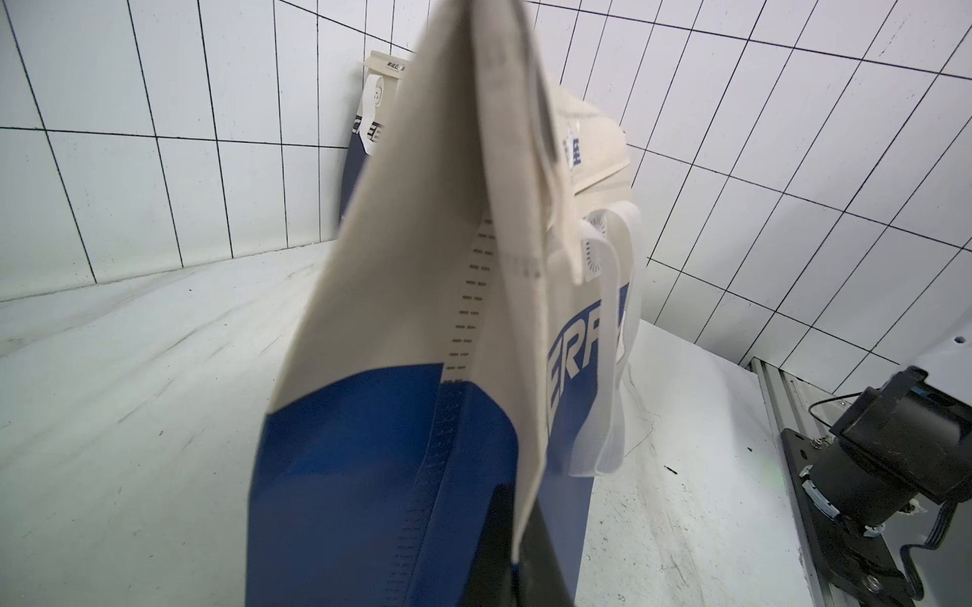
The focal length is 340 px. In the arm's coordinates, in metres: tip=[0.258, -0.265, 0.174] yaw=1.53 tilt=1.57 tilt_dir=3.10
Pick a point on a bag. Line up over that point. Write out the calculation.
Bag: at (400, 388)
Where the gripper would land: (503, 498)
Offset right in the picture ≈ -0.033 m
Offset up in the picture ≈ 0.008 m
Picture right, in the arm's axes = (cos(yaw), sin(yaw)) = (cos(1.53), sin(1.53)) = (0.041, 0.999)
Picture up, in the arm's axes = (-sin(yaw), cos(yaw)) = (-0.999, 0.041)
Move = offset right × picture right + offset up × picture up = -0.033 × (0.041, 0.999) + 0.008 × (-0.999, 0.041) = (-0.009, -0.033) m
Goal = tip + move = (0.258, -0.265) + (-0.009, -0.033) = (0.249, -0.298) m
Distance to move = √((-0.009)² + (-0.033)²) = 0.034 m
Lined up already (within 0.02 m)? 0.034 ≥ 0.02, so no
